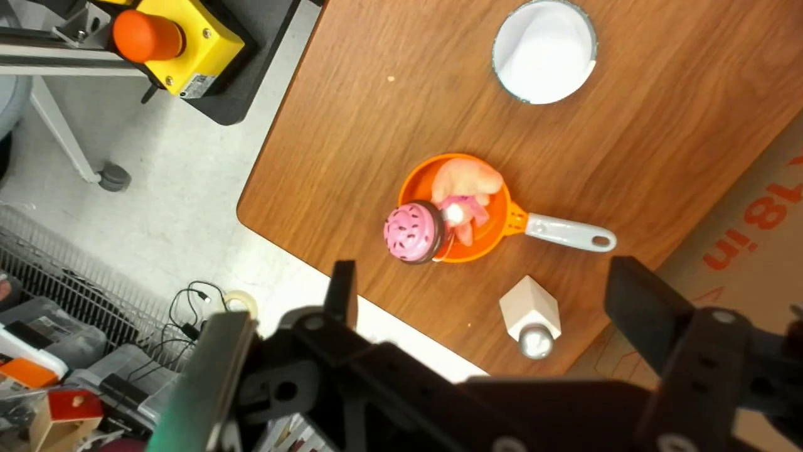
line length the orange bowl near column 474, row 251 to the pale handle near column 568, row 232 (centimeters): 7.4
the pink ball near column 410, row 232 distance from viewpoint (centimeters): 32.9
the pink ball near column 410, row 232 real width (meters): 0.044
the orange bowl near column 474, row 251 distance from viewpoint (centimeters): 37.3
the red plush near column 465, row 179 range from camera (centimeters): 33.7
